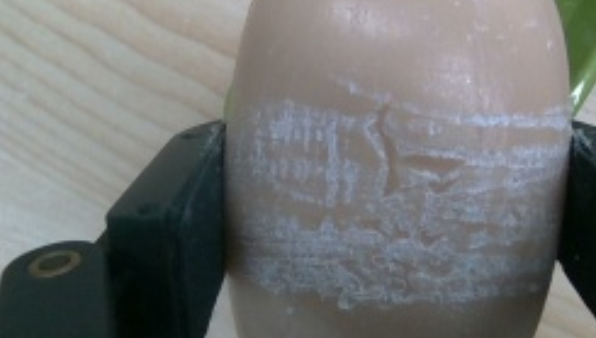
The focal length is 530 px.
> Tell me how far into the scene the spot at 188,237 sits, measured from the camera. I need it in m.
The spot at 188,237 sits about 0.073 m away.
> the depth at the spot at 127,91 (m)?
0.187 m or so.
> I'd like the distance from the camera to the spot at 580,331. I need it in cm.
Estimated at 20.4 cm.
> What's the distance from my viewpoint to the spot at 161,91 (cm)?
The spot at 161,91 sits about 18.7 cm away.
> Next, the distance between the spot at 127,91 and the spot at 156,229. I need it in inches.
Somewhere around 5.1 in.
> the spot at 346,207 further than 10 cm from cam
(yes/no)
no
